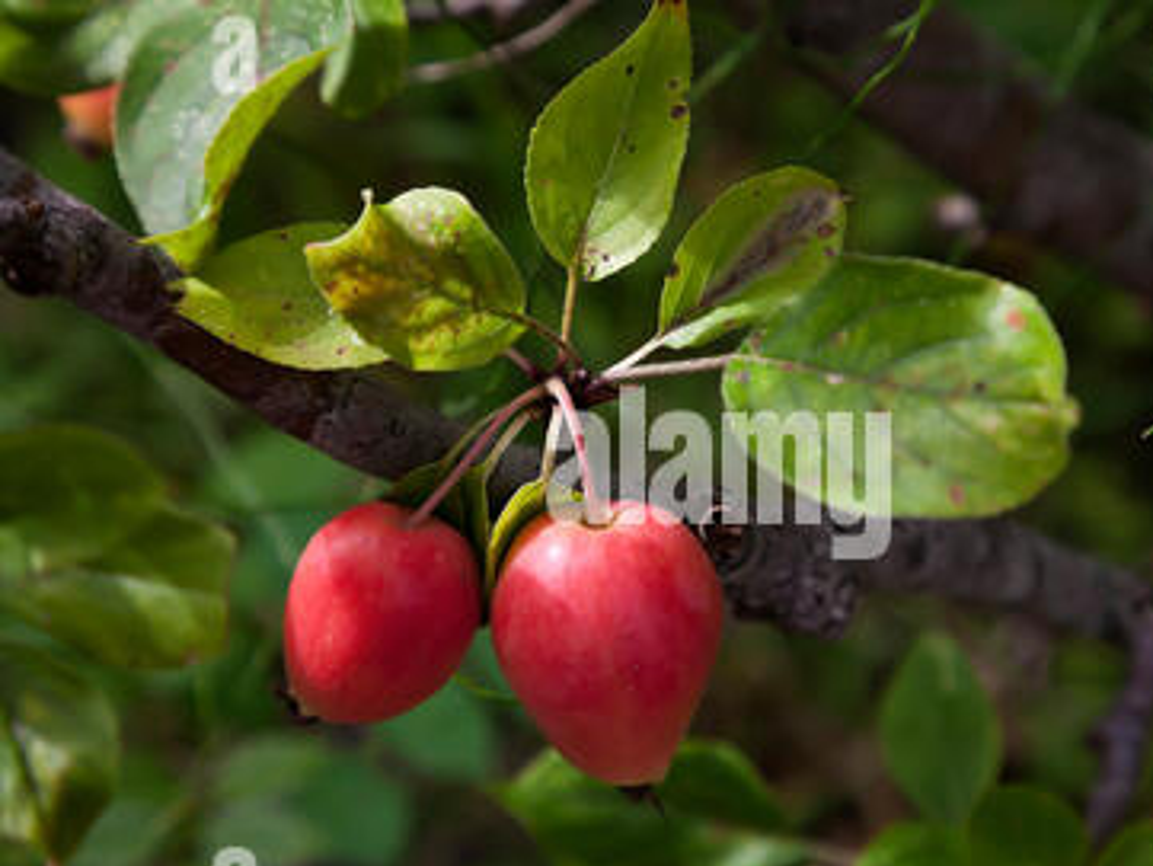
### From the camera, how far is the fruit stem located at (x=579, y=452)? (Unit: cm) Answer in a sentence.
The z-distance from the camera to the fruit stem located at (x=579, y=452) is 25.8 centimetres.

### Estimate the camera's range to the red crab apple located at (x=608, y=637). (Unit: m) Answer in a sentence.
The z-distance from the camera to the red crab apple located at (x=608, y=637) is 0.253 metres.

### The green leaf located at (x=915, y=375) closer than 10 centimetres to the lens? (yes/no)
no

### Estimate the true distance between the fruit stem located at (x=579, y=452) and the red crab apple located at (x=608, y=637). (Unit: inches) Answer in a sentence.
The segment joining the fruit stem located at (x=579, y=452) and the red crab apple located at (x=608, y=637) has a length of 0.9 inches.

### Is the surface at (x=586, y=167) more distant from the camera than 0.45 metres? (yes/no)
no

